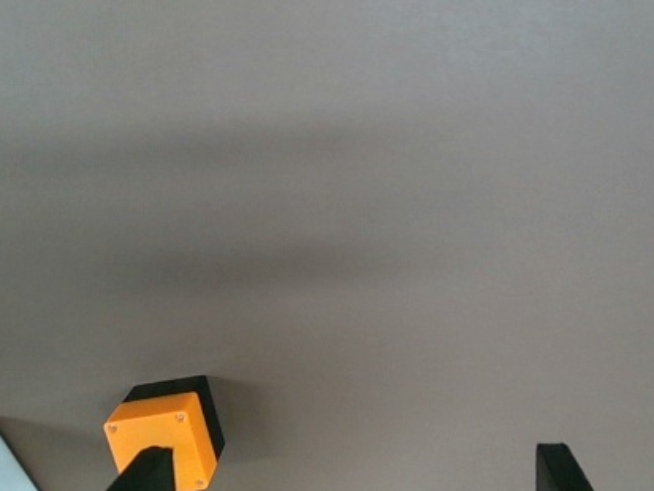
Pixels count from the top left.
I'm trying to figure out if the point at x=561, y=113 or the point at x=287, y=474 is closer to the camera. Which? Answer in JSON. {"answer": "point at x=561, y=113"}
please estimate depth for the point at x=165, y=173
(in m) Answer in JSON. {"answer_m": 0.535}
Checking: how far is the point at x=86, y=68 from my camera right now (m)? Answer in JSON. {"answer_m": 0.516}
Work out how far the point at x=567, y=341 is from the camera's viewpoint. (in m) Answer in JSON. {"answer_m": 0.543}
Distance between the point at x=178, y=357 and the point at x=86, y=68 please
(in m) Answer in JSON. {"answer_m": 0.262}
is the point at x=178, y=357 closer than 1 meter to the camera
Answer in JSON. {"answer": true}
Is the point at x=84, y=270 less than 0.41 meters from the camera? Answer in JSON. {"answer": false}
